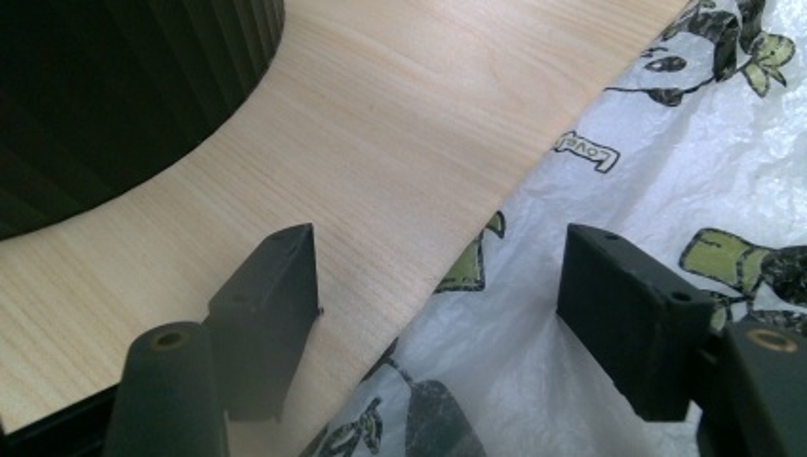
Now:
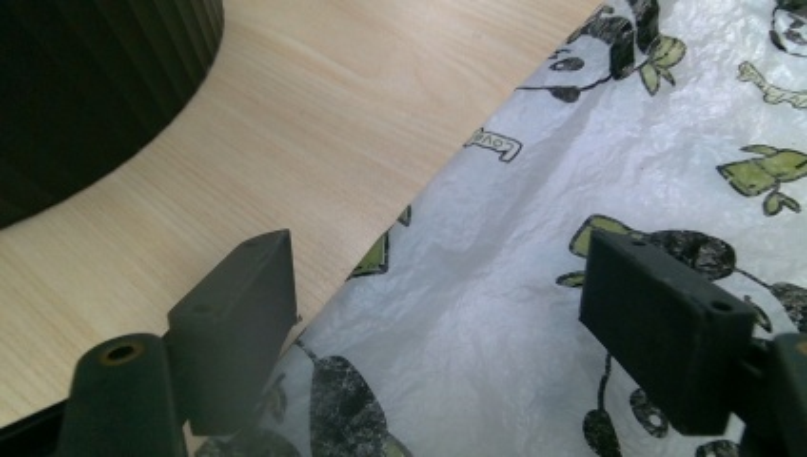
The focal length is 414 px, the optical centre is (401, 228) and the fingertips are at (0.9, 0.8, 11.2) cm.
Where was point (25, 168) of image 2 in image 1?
[87, 157]
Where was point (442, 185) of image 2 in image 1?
[532, 194]
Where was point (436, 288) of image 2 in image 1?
[531, 309]
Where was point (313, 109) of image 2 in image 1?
[383, 105]
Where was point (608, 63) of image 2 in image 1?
[711, 63]
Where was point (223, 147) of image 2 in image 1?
[288, 142]
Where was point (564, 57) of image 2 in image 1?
[662, 56]
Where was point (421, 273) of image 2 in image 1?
[515, 292]
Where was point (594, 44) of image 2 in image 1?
[696, 42]
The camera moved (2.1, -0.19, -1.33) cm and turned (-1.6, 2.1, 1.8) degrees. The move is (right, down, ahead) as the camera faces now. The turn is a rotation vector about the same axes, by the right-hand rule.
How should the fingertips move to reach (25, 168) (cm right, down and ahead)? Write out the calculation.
Same point in image 1: (87, 157)
Lens distortion: small
Without the rotation = (87, 157) rotated by (1.6, -2.1, -1.8) degrees = (58, 153)
Shift in x = 58 - 25 = 33 px
Pixels from centre = 58 - 401 = -343 px
Depth = (focal length × move right - pixels from centre × move ahead) / shift = (414 × 2.1 - (-343) × (-1.33)) / 33 = (869.4 - 456.19) / 33 = 413.21 / 33 = 12.5 cm
Right of the camera = (x - centre x) × depth / focal length = (25 - 401) × 12.5 / 414 = -11.4 cm
Down from the camera = (y - centre y) × depth / focal length = (168 - 228) × 12.5 / 414 = -1.8 cm
From the fingertips = (right, down, depth) - fingertips = (-11.4, -1.8, 12.5) - (0.9, 0.8, 11.2) = (-12.3, -2.6, 1.3) cm
Would the fingertips close on that exact spot? no
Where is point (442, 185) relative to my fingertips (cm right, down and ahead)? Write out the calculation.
Same point in image 1: (532, 194)
Lens distortion: small
Without the rotation = (532, 194) rotated by (1.6, -2.1, -1.8) degrees = (515, 179)
Shift in x = 515 - 442 = 73 px
Pixels from centre = 515 - 401 = 114 px
Depth = (focal length × move right - pixels from centre × move ahead) / shift = (414 × 2.1 - 114 × (-1.33)) / 73 = (869.4 - (-151.62)) / 73 = 1021.02 / 73 = 14.0 cm
Right of the camera = (x - centre x) × depth / focal length = (442 - 401) × 14.0 / 414 = 1.4 cm
Down from the camera = (y - centre y) × depth / focal length = (185 - 228) × 14.0 / 414 = -1.5 cm
From the fingertips = (right, down, depth) - fingertips = (1.4, -1.5, 14.0) - (0.9, 0.8, 11.2) = (0.5, -2.3, 2.8) cm
Would the fingertips close on that exact spot? no
